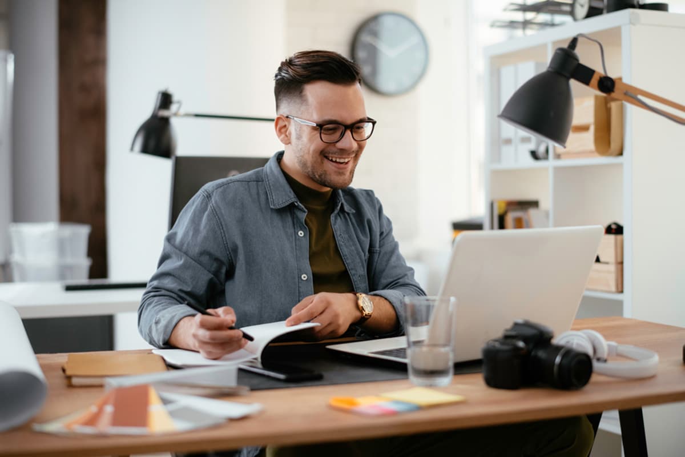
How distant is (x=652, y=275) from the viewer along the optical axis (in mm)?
2305

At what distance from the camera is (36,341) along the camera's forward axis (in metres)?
2.58

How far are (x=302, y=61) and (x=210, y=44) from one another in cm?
213

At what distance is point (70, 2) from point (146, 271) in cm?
185

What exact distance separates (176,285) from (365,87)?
11.6 ft

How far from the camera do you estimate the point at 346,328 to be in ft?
4.66

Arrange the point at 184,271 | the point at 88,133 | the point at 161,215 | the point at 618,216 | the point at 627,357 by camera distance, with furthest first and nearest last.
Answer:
the point at 88,133
the point at 161,215
the point at 618,216
the point at 184,271
the point at 627,357

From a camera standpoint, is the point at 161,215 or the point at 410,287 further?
the point at 161,215

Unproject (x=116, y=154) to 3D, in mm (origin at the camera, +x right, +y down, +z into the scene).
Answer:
(-1248, -409, 4129)

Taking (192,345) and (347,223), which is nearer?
(192,345)

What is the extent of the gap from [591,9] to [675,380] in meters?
1.65

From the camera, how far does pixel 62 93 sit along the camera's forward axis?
4.68 metres

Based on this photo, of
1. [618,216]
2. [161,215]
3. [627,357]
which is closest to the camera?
[627,357]

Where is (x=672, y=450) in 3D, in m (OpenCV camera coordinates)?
(1.00, 0.67, 2.25)

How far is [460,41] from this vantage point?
535cm

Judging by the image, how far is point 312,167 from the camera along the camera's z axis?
171 cm

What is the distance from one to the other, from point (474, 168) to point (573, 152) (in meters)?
2.97

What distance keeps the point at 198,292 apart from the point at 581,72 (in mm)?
871

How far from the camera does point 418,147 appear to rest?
16.8 feet

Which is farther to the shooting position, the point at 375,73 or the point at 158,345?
the point at 375,73

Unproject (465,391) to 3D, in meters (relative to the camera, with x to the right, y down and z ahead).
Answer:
(0.17, 0.23, 1.05)

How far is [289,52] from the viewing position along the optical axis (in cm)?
467

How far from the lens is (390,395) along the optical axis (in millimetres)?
1011
